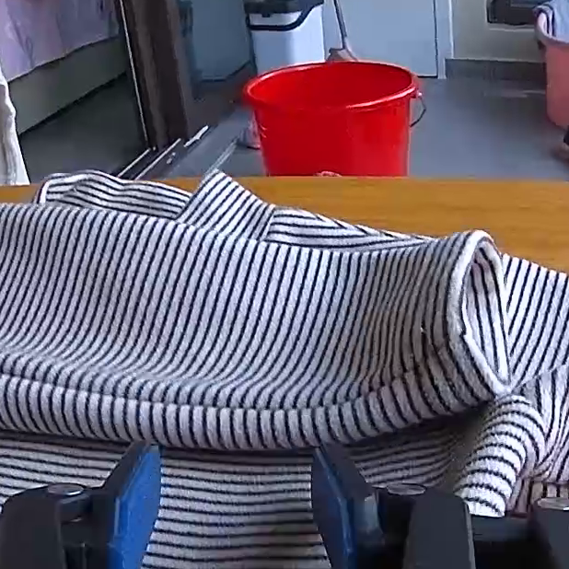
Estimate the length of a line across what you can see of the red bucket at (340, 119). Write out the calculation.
Real span ≈ 28.6 cm
Edge pixels: (254, 118), (410, 118)
Span in the image = 410 - 254 = 156 px
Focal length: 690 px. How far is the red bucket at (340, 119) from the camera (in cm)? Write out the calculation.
Depth = focal length · real span / span in the image = 690 · 28.6 / 156 = 126.5 cm
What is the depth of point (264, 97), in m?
1.325
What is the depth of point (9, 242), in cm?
22.9
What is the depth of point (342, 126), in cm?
116.7
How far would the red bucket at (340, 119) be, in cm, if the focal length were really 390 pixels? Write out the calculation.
Depth = focal length · real span / span in the image = 390 · 28.6 / 156 = 71.5 cm
